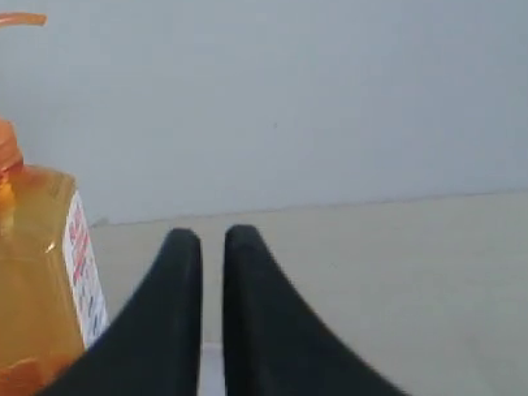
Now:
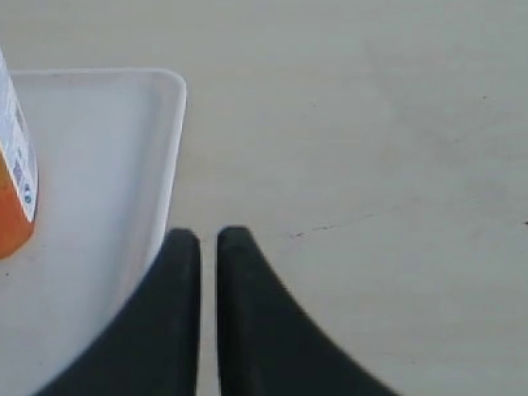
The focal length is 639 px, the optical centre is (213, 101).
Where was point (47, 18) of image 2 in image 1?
hidden
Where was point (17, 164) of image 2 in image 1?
out of view
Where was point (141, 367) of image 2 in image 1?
on the gripper
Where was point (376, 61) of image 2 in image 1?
[471, 339]
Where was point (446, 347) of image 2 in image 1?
out of view
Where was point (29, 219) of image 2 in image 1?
out of view
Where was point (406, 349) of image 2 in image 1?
out of view
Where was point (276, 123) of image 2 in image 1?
out of view
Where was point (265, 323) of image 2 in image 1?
on the gripper
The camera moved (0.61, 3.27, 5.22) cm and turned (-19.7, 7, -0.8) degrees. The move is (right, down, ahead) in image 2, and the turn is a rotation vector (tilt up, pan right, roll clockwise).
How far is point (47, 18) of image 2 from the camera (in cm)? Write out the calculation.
In image 1: hidden, so can't triangulate
Depth by eye ≈ 58.3 cm
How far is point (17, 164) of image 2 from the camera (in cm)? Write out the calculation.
In image 1: out of view, so can't triangulate
Depth by eye ≈ 34.3 cm
